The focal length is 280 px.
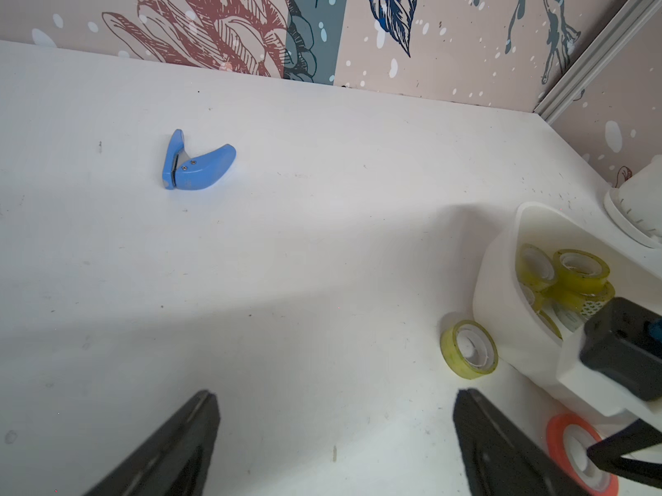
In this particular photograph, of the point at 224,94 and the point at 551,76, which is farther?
the point at 551,76

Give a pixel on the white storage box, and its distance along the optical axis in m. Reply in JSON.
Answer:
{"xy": [500, 292], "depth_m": 0.232}

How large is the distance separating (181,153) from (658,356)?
1.093 feet

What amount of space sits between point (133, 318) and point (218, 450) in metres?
0.096

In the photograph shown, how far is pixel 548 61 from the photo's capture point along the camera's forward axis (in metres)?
0.609

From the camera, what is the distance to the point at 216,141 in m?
0.298

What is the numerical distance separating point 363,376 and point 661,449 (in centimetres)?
18.9

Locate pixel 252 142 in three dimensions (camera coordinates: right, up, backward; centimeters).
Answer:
(-8.8, 11.1, -31.3)

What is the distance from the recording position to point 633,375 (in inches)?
5.01

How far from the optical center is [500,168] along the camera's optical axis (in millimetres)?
446

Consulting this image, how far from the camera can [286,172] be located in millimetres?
302

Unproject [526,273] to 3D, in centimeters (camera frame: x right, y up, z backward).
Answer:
(19.2, -2.3, -26.9)

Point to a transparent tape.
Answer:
(468, 349)

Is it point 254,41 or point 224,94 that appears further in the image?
point 254,41

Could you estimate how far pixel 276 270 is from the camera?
9.26 inches

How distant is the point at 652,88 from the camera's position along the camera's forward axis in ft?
1.720

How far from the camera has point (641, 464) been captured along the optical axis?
0.185 metres

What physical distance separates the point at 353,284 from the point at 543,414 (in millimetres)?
189

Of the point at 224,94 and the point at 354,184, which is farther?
the point at 224,94
